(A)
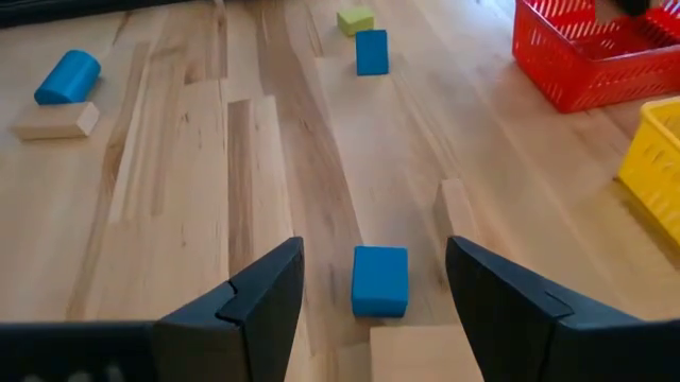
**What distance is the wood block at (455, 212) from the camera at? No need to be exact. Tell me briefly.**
20 cm or so.

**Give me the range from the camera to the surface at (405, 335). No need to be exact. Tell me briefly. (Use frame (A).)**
18 cm, roughly.

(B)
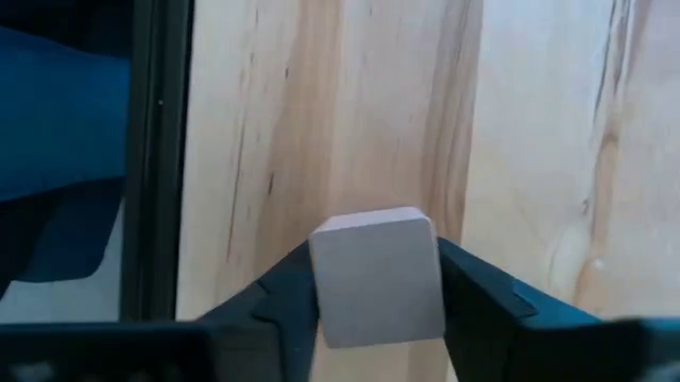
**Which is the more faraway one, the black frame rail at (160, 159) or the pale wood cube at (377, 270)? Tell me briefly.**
That's the black frame rail.

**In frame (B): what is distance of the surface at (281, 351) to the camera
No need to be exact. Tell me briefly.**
The camera is 6 cm from the surface at (281, 351).

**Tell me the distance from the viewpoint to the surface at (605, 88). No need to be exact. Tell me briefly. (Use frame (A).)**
Estimated at 26 cm.

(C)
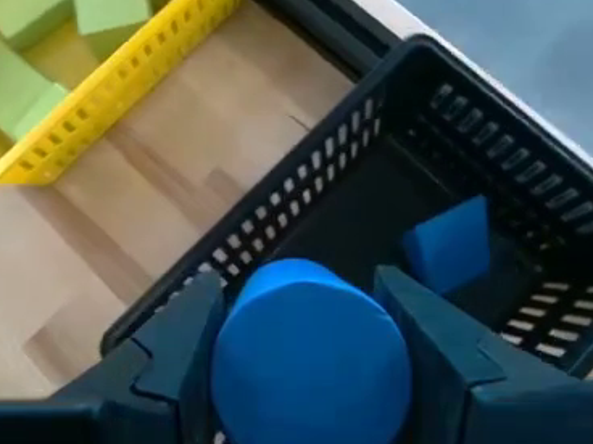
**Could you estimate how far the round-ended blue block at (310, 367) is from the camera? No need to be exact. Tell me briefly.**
Roughly 8 cm.

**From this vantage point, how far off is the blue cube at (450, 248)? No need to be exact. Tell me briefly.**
I'd say 21 cm.

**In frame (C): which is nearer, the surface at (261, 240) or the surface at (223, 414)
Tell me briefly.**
The closer one is the surface at (223, 414).

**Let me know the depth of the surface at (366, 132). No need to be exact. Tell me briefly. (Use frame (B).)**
That's 11 cm.

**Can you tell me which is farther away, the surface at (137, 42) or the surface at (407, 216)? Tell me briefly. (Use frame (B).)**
Probably the surface at (137, 42).

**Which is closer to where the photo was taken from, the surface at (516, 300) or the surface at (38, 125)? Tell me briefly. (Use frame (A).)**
The nearer one is the surface at (516, 300).

